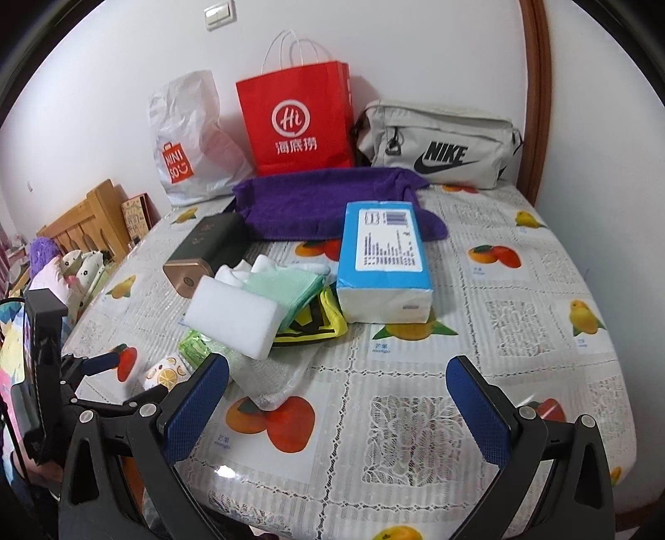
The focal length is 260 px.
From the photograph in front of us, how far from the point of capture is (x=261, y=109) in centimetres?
44.3

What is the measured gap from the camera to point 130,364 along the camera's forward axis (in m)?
0.240

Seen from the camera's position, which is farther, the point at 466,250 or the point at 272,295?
the point at 466,250

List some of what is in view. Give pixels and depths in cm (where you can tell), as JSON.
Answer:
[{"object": "fruit-print tablecloth", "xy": [520, 311], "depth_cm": 24.5}, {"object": "red paper bag", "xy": [299, 121], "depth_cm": 45.6}, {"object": "grey Nike bag", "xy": [436, 144], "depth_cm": 43.3}, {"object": "Miniso plastic bag", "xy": [186, 144], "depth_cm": 42.5}, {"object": "wooden chair", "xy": [87, 223]}]

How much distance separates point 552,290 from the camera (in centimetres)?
25.9

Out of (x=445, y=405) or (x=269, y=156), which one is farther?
(x=269, y=156)

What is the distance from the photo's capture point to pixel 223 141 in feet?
1.587

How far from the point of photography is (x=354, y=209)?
31.9 cm

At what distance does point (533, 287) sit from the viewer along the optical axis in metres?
0.267

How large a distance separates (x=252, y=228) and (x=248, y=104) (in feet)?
1.051

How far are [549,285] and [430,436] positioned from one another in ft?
0.870

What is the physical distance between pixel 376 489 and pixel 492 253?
326 mm

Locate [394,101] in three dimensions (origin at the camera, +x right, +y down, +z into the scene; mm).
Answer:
(115, -370, 419)

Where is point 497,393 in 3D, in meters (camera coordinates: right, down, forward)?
(0.057, 0.040, 0.073)

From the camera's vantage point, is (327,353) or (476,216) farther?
(476,216)

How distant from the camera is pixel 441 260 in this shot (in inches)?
12.65

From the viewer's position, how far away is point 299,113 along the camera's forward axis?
443 millimetres

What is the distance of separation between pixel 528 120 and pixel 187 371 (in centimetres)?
88.4
